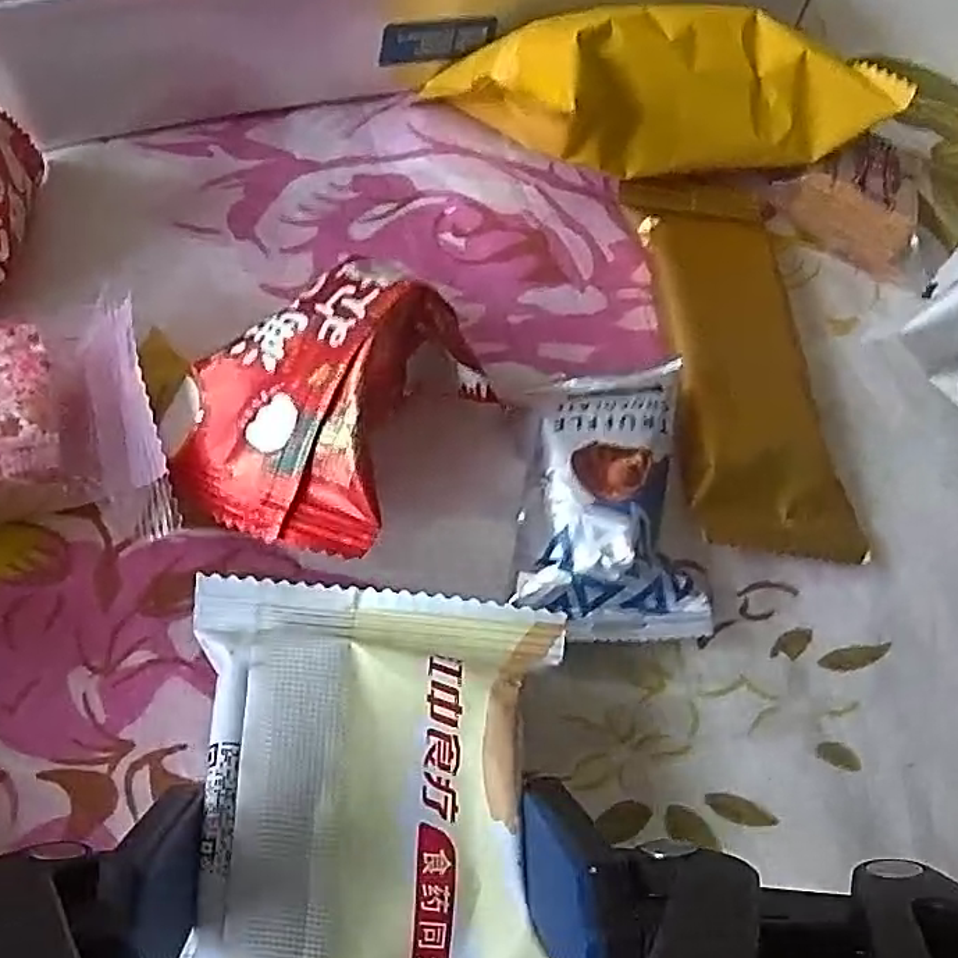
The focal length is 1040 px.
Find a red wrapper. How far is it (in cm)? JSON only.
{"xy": [314, 413], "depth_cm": 17.9}
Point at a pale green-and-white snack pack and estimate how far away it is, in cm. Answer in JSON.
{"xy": [371, 812], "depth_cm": 14.7}
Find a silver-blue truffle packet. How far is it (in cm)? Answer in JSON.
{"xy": [609, 512], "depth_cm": 18.9}
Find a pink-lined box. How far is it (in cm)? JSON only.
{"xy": [146, 49], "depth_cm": 22.2}
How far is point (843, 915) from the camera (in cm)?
9.0
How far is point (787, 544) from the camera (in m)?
0.202
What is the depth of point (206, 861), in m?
0.142
